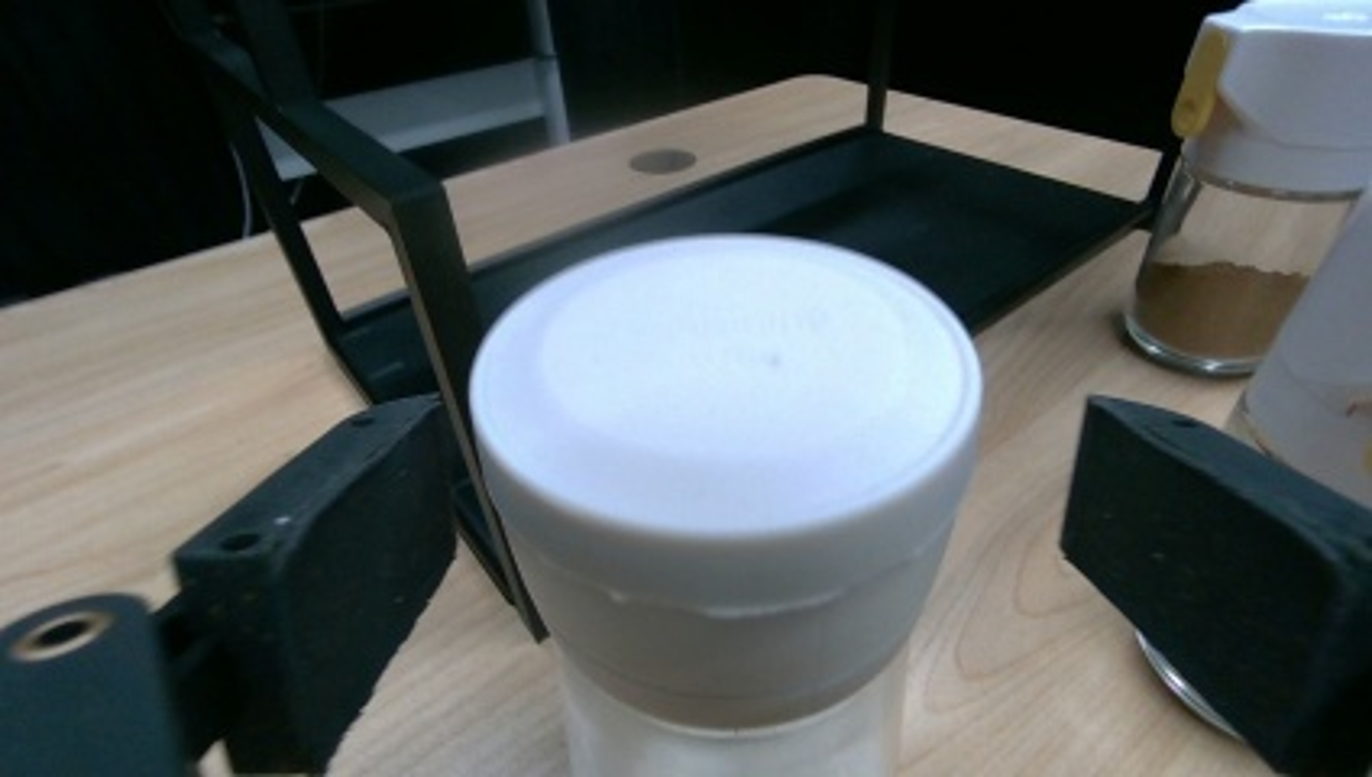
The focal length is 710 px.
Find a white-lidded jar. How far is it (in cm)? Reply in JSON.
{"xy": [729, 487], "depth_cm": 6.2}
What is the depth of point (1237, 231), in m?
0.247
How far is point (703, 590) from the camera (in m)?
0.063
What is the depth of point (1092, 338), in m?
0.312
